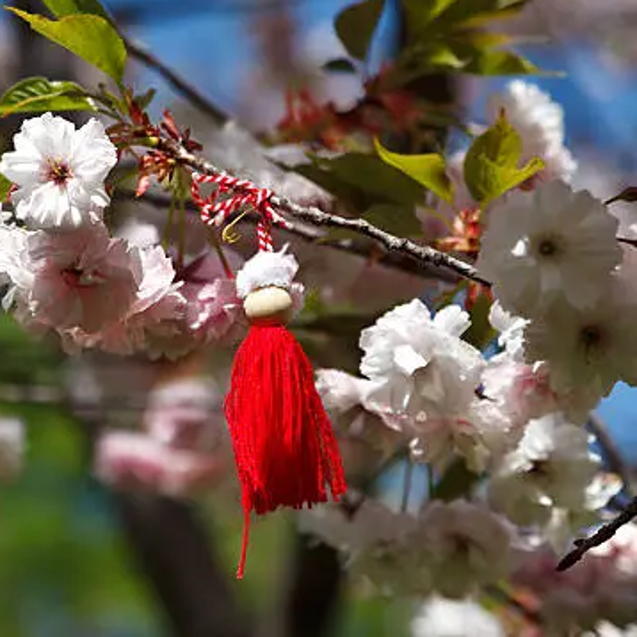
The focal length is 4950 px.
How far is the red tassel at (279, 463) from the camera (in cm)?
153.9
